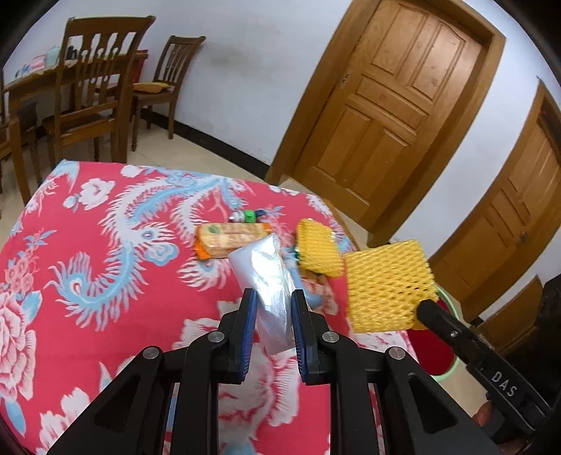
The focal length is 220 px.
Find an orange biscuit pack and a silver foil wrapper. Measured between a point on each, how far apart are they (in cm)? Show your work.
Orange biscuit pack: at (228, 240), depth ≈ 24.1 cm
Silver foil wrapper: at (267, 280), depth ≈ 12.5 cm
Difference across the image ≈ 5.4 cm
Depth difference = 24.1 − 12.5 = 11.6 cm
Distance = √(difference across the image² + depth difference²) = √(5.4² + 11.6²) = 12.8 cm
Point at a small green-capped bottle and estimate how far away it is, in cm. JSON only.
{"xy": [247, 217], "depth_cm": 28.9}
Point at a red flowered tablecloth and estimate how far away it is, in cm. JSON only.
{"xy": [105, 280], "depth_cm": 16.5}
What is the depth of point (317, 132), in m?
1.454
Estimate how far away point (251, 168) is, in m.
1.542
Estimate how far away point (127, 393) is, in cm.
4.6
